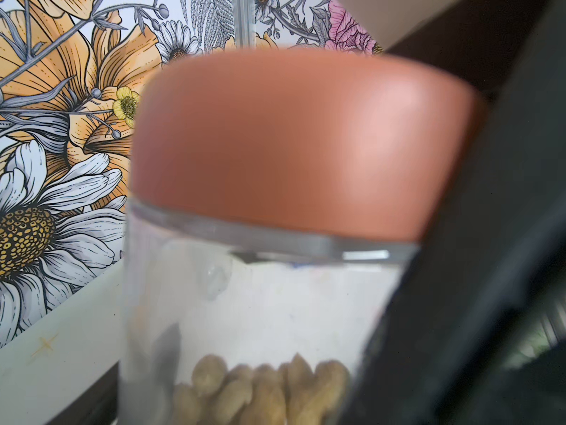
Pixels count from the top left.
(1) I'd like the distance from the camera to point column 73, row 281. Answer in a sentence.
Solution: The depth is 41.6 cm.
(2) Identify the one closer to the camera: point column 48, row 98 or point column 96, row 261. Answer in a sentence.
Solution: I'd say point column 48, row 98.
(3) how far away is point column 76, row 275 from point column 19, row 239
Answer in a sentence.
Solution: I'd say 10.8 cm.
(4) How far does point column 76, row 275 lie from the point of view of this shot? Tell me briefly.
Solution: Roughly 41.7 cm from the viewpoint.
